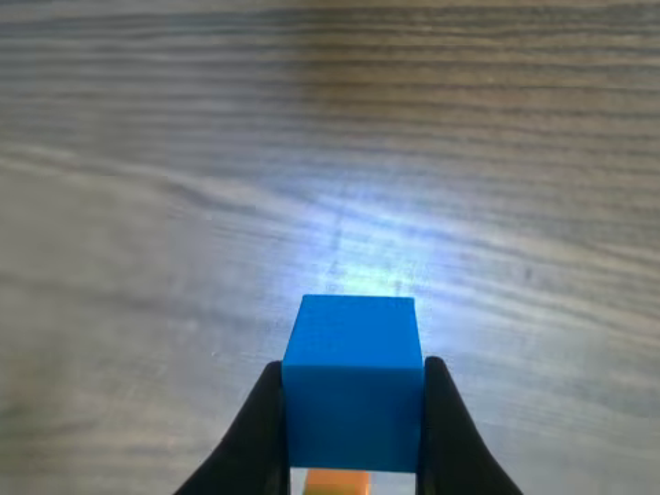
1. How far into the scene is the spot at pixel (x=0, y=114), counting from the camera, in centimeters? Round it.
I'd say 24 cm.
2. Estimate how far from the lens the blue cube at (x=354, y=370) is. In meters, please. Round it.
It's roughly 0.08 m from the lens.
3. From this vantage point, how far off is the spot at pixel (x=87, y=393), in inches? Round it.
The spot at pixel (x=87, y=393) sits about 11 in away.
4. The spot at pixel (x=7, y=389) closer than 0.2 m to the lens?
no
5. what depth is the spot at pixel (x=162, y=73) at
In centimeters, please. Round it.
The depth is 22 cm.
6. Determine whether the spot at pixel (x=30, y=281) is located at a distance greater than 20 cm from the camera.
yes
